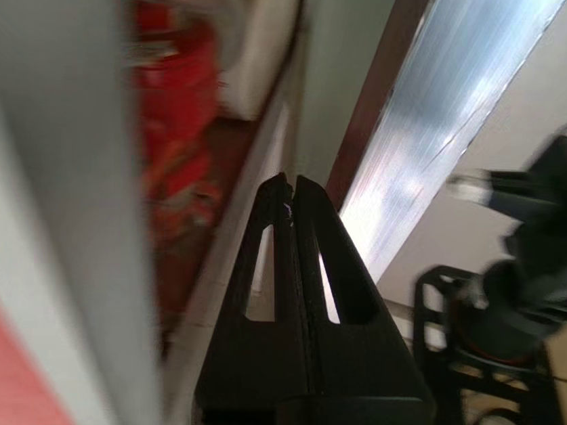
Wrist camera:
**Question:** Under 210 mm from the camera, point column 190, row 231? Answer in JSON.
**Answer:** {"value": false}

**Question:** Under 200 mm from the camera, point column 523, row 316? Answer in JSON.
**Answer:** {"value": false}

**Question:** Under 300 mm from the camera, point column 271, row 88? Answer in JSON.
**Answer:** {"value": false}

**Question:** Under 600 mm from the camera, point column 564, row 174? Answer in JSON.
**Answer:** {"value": true}

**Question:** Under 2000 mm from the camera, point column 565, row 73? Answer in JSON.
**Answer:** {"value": true}

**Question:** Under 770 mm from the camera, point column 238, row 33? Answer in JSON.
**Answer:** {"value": true}

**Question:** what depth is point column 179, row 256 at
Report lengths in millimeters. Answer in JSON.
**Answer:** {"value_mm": 415}

